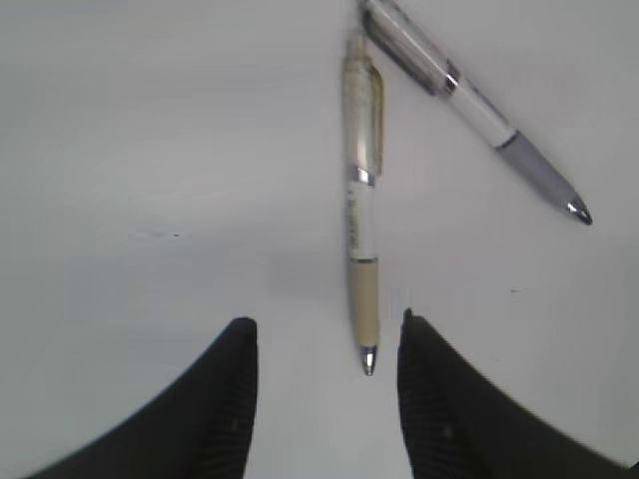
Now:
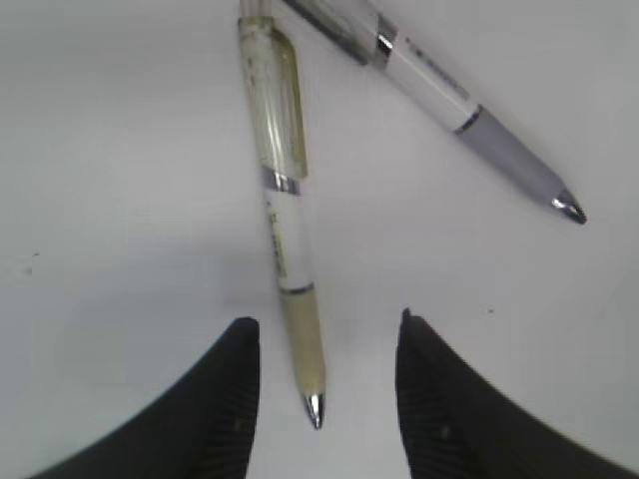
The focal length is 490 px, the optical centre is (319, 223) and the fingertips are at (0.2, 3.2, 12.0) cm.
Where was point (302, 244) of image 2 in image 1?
[373, 225]
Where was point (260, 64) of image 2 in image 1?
[359, 90]
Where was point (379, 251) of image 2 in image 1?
[429, 238]
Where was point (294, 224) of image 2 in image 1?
[368, 208]
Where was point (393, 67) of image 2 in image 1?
[455, 98]
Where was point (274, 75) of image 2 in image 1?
[368, 98]
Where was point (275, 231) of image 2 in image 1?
[352, 212]
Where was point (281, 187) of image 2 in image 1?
[361, 179]
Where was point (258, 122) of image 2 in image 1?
[351, 131]
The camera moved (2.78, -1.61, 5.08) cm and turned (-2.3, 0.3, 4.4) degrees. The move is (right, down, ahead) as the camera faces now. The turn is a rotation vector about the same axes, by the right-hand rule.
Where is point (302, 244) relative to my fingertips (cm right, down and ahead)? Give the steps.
Same point in image 1: (373, 225)
Lens distortion: small
With the camera's turn undone = (373, 225) rotated by (2.3, -0.3, -4.4) degrees = (370, 201)
Disparity in x = 370 − 302 = 68 px
Pixels from centre = 370 − 319 = 51 px
Depth = (focal length × move right − pixels from centre × move ahead) / disparity = (490 × 2.78 − 51 × 5.08) / 68 = (1362.2 − 259.08) / 68 = 1103.12 / 68 = 16.2 cm
Right of the camera = (x − centre x) × depth / focal length = (302 − 319) × 16.2 / 490 = -0.6 cm
Down from the camera = (y − centre y) × depth / focal length = (244 − 223) × 16.2 / 490 = 0.7 cm
Offset = (right, down, depth) − fingertips = (-0.6, 0.7, 16.2) − (0.2, 3.2, 12.0) = (-0.8, -2.5, 4.2) cm
Would closing now pinch that exact spot? no
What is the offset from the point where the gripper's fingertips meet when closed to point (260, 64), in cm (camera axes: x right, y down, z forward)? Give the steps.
Same point in image 1: (359, 90)
Lens distortion: small
With the camera's turn undone = (359, 90) rotated by (2.3, -0.3, -4.4) degrees = (346, 66)
Disparity in x = 346 − 260 = 86 px
Pixels from centre = 346 − 319 = 27 px
Depth = (focal length × move right − pixels from centre × move ahead) / disparity = (490 × 2.78 − 27 × 5.08) / 86 = (1362.2 − 137.16) / 86 = 1225.04 / 86 = 14.2 cm
Right of the camera = (x − centre x) × depth / focal length = (260 − 319) × 14.2 / 490 = -1.7 cm
Down from the camera = (y − centre y) × depth / focal length = (64 − 223) × 14.2 / 490 = -4.6 cm
Offset = (right, down, depth) − fingertips = (-1.7, -4.6, 14.2) − (0.2, 3.2, 12.0) = (-1.9, -7.8, 2.2) cm
Would closing now pinch that exact spot? no
